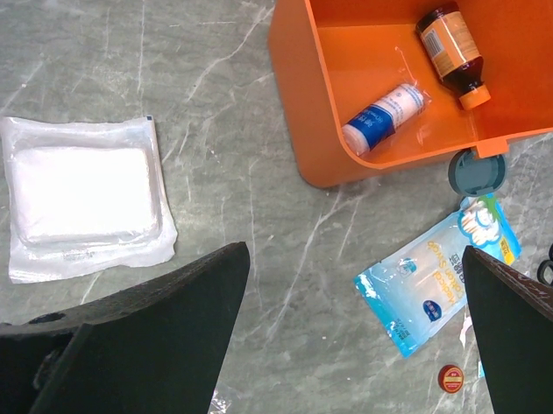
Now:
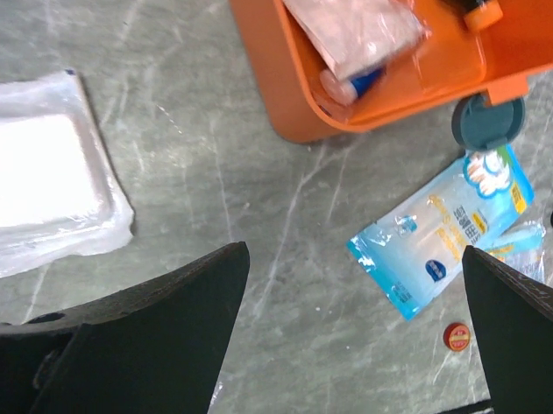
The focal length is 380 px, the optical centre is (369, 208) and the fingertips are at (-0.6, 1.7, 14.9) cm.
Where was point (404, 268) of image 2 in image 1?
[404, 306]
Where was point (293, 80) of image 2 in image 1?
[328, 122]
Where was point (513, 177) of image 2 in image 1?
[501, 232]
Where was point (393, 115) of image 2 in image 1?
[401, 159]
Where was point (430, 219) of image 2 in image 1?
[428, 262]
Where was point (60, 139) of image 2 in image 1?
[129, 168]
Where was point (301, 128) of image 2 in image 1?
[324, 172]
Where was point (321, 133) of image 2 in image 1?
[340, 177]
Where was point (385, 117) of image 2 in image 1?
[395, 160]
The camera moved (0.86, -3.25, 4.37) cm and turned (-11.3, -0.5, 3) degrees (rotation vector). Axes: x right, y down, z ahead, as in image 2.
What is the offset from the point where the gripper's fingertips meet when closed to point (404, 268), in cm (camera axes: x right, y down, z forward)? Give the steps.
In image 1: (404, 306)
Lens distortion: small
Corrected for the turn = (404, 306) rotated by (11.3, 0.5, -3) degrees = (409, 227)
Disparity in y = 227 - 268 = -41 px
Pixels from centre = 227 - 208 = 19 px
Depth = (focal length × move down - pixels from centre × move ahead) / disparity = (380 × (-3.25) - 19 × 4.37) / (-41) = (-1235 - 83.03) / (-41) = -1318.03 / (-41) = 32.1 cm
Right of the camera = (x - centre x) × depth / focal length = (404 - 369) × 32.1 / 380 = 3.0 cm
Down from the camera = (y - centre y) × depth / focal length = (268 - 208) × 32.1 / 380 = 5.1 cm
From the fingertips = (right, down, depth) - fingertips = (3.0, 5.1, 32.1) - (-0.6, 1.7, 14.9) = (3.6, 3.4, 17.2) cm
Between the fingers? no
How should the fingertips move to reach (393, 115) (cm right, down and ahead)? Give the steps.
In image 1: (401, 159)
Lens distortion: small
Corrected for the turn = (401, 159) rotated by (11.3, 0.5, -3) degrees = (401, 78)
Disparity in y = 78 - 115 = -37 px
Pixels from centre = 78 - 208 = -130 px
Depth = (focal length × move down - pixels from centre × move ahead) / disparity = (380 × (-3.25) - (-130) × 4.37) / (-37) = (-1235 - (-568.1)) / (-37) = -666.9 / (-37) = 18.0 cm
Right of the camera = (x - centre x) × depth / focal length = (393 - 369) × 18.0 / 380 = 1.1 cm
Down from the camera = (y - centre y) × depth / focal length = (115 - 208) × 18.0 / 380 = -4.4 cm
From the fingertips = (right, down, depth) - fingertips = (1.1, -4.4, 18.0) - (-0.6, 1.7, 14.9) = (1.7, -6.1, 3.1) cm
Between the fingers? no
